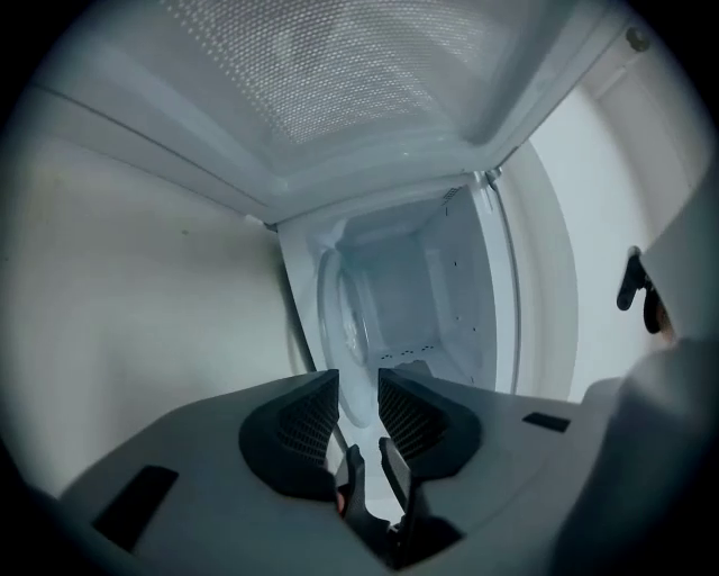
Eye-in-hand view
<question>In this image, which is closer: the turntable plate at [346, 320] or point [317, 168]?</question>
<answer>Point [317, 168]</answer>
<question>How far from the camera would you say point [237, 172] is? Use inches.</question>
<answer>3.0in</answer>
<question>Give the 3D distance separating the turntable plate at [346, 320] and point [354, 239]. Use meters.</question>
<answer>0.190m</answer>
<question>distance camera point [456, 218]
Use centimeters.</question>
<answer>19.6cm</answer>
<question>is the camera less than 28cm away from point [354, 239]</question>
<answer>No</answer>
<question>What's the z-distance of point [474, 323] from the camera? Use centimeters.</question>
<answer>24.9cm</answer>
